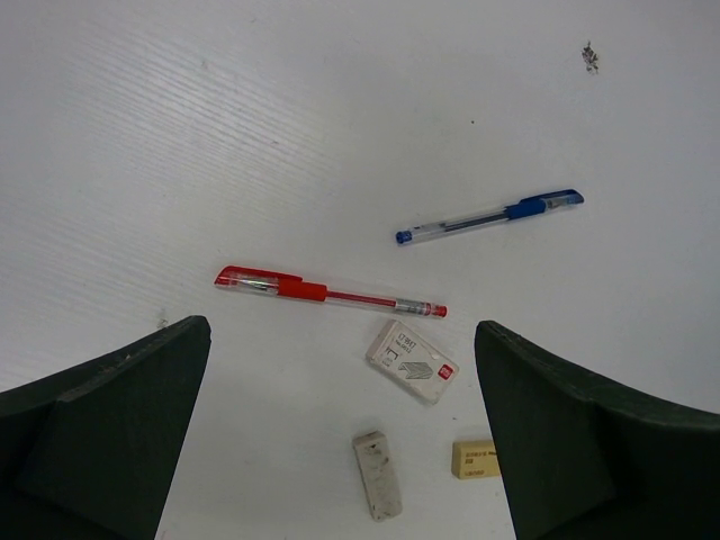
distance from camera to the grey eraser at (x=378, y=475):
27.8 cm
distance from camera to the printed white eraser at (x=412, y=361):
27.7 cm
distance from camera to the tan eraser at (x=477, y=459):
29.7 cm
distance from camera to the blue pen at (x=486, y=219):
30.3 cm
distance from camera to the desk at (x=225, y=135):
25.7 cm
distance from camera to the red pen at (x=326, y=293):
27.1 cm
